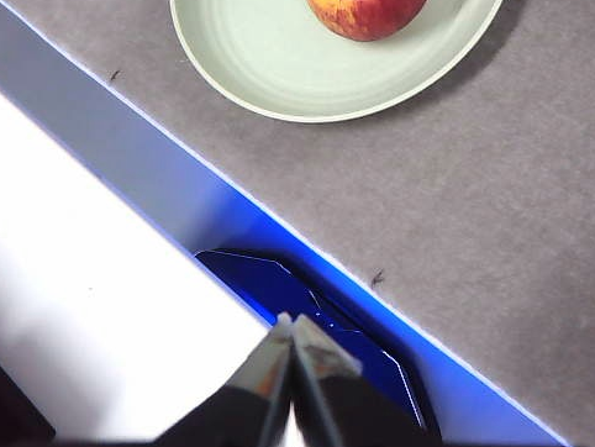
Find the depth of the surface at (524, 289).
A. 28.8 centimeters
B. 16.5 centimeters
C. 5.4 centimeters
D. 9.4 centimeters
A.
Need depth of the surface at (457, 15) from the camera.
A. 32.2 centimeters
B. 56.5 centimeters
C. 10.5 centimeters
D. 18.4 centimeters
A.
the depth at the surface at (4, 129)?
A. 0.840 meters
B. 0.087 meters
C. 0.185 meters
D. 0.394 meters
D.
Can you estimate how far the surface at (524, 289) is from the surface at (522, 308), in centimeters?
1.0 centimeters.
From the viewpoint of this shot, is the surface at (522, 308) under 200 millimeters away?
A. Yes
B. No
B.
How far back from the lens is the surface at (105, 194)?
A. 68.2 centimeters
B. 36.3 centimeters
B.
